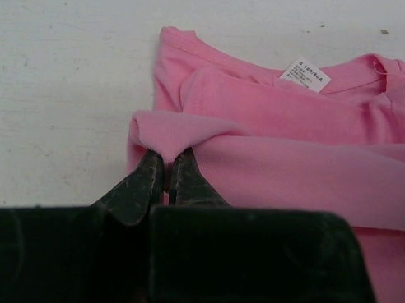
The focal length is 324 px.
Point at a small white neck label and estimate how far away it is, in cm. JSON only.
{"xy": [305, 75], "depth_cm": 26.1}
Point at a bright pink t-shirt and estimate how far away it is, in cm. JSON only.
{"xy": [298, 155], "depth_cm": 15.4}
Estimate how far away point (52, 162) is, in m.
0.237
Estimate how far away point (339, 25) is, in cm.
28.7
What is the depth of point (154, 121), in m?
0.140
